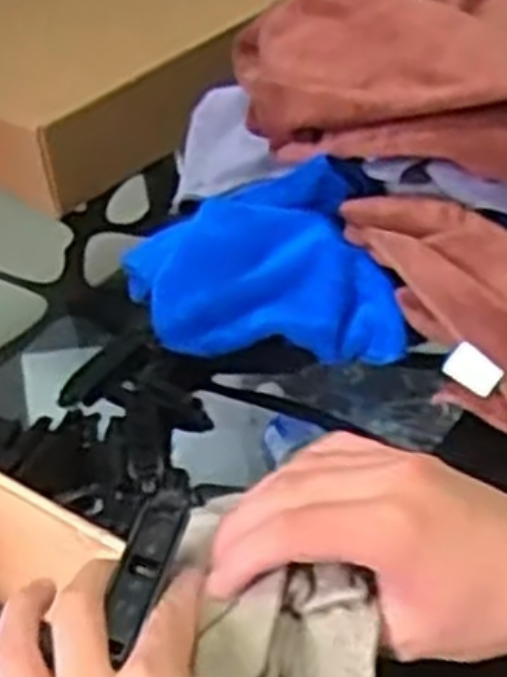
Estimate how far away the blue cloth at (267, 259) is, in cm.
73.4
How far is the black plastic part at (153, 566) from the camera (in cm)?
43.1
